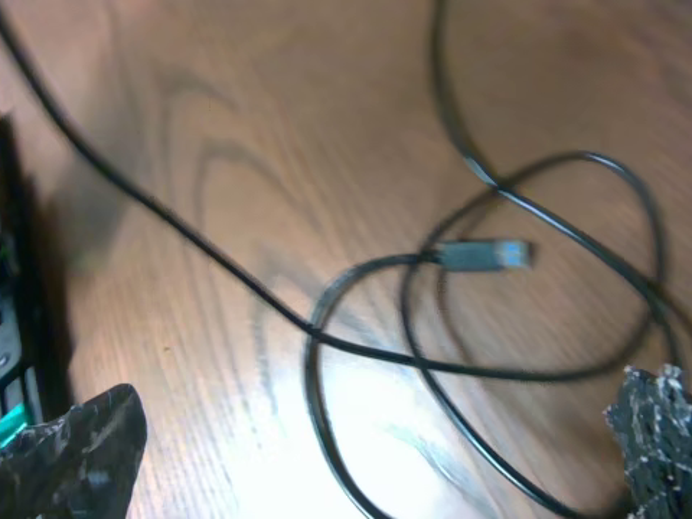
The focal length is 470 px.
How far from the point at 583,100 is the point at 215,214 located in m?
0.230

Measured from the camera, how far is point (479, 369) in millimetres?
214

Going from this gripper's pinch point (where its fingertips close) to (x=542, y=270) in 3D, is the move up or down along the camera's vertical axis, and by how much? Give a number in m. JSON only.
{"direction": "up", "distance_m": 0.029}

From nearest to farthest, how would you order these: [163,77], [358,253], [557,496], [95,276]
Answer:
[557,496]
[358,253]
[95,276]
[163,77]

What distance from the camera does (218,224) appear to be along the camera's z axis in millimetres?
313

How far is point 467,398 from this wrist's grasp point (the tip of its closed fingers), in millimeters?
132

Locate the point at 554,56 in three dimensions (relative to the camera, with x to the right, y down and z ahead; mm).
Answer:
(113, -109, 246)

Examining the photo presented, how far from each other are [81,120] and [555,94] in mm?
394

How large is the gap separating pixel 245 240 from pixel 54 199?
0.214 meters

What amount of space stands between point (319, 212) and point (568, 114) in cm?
14.5

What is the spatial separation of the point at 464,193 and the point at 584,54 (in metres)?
0.097

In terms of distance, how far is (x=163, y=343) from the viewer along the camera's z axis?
0.301m

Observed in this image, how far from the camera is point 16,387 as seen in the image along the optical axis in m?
0.313

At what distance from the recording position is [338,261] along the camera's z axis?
26.4 centimetres

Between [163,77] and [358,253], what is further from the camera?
[163,77]

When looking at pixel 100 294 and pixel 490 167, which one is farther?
pixel 100 294

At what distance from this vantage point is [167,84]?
15.19 inches

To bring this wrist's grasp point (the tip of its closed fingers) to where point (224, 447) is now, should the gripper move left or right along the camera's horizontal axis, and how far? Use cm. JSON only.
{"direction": "left", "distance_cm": 7.0}

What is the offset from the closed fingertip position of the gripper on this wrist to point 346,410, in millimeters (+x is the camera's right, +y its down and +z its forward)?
(-3, 41, 140)

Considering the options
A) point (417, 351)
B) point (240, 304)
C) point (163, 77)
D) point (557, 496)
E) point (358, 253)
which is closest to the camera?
point (557, 496)

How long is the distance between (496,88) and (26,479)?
26.0 cm

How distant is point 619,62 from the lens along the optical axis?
0.230 m

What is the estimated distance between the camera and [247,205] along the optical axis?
307 millimetres

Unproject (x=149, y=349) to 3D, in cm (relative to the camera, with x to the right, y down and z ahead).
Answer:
(-12.6, 5.8, 30.4)

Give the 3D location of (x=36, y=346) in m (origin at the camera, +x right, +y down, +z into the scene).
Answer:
(-0.211, 0.060, 0.327)

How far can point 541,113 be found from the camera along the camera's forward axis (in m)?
0.239

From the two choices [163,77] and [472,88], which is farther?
[163,77]
